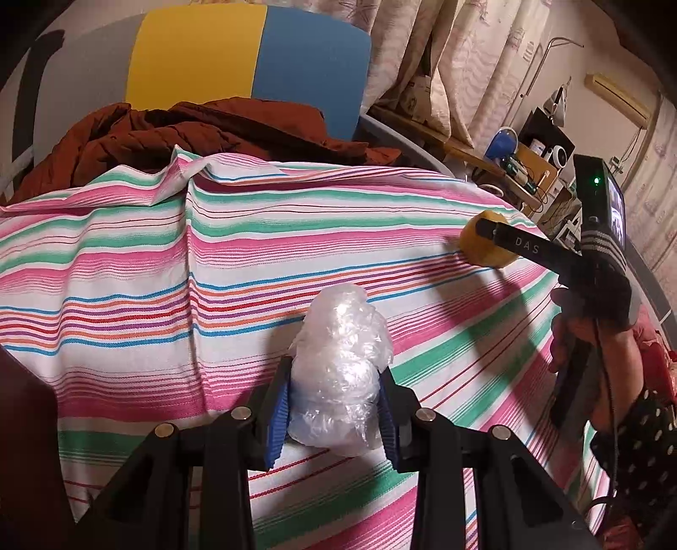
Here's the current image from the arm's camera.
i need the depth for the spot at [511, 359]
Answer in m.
0.172 m

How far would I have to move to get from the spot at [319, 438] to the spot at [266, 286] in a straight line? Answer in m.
0.094 m

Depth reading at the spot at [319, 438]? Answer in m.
0.085 m

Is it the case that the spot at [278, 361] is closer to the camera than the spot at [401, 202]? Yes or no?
yes

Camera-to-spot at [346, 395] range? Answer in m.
0.085 m

